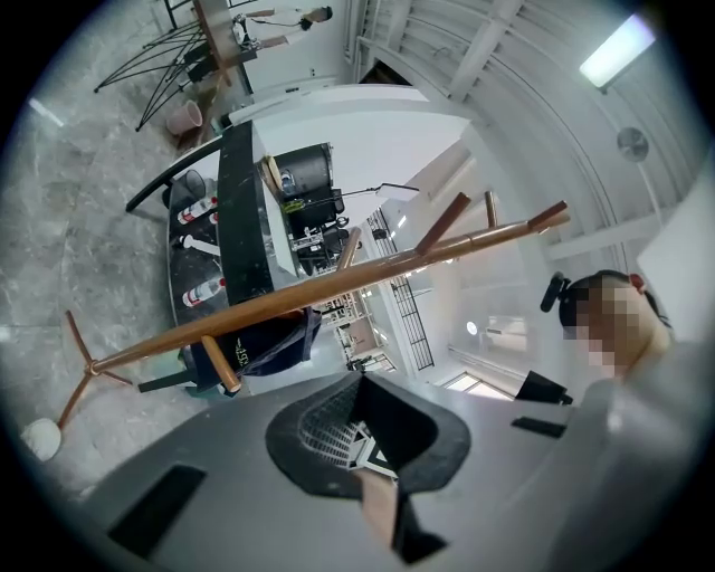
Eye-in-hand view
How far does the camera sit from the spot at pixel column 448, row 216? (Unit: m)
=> About 0.184 m
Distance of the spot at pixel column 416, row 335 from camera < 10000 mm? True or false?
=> True
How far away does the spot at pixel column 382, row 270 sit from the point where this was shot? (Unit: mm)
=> About 220 mm
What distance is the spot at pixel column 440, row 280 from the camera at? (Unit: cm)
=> About 621.3 cm
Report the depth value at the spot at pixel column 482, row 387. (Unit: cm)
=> About 445.6 cm
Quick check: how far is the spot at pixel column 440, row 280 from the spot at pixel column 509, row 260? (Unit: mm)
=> About 2719 mm
